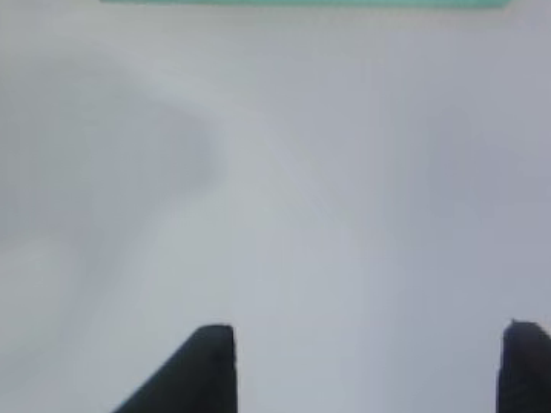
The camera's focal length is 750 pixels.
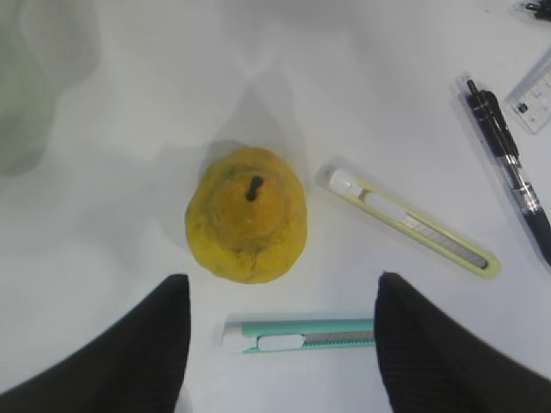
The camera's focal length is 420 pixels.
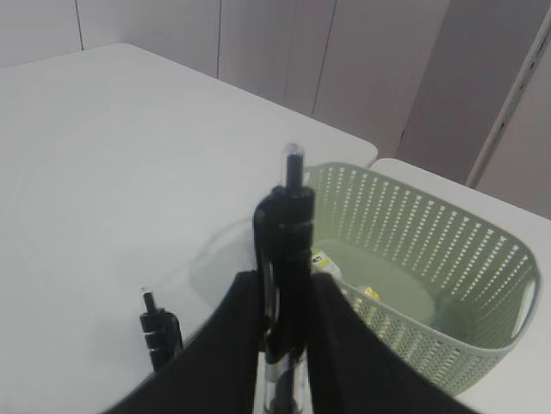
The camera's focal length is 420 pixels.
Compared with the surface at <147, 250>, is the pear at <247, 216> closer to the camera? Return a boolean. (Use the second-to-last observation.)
true
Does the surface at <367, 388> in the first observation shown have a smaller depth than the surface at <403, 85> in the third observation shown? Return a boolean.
true
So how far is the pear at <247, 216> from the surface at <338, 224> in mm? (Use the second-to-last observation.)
104
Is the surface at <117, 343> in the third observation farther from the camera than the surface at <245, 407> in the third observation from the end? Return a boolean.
true
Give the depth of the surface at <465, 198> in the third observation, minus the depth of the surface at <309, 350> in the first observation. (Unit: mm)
331
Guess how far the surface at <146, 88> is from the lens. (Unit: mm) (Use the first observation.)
225
